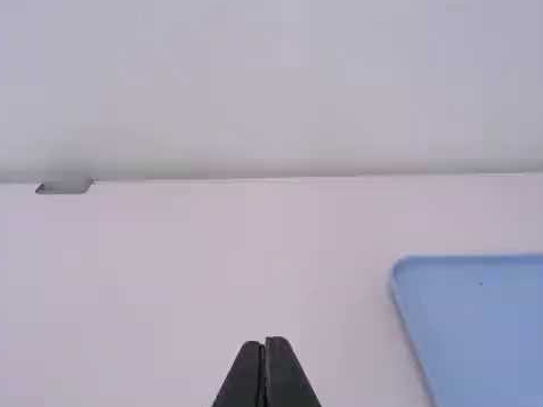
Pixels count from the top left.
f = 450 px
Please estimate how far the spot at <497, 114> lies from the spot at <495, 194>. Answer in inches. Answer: 4.4 in
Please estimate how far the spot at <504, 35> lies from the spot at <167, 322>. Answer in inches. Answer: 19.6 in
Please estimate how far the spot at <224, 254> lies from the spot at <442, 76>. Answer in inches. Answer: 13.7 in
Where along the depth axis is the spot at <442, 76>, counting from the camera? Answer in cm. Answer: 55.4 cm
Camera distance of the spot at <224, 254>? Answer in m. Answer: 0.446 m
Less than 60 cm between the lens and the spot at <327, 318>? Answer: yes
